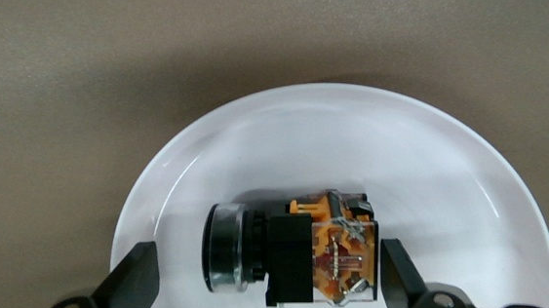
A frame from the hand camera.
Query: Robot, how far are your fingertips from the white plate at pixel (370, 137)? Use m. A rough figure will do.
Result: 0.06 m.
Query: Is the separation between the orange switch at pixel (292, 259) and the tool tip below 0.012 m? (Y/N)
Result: N
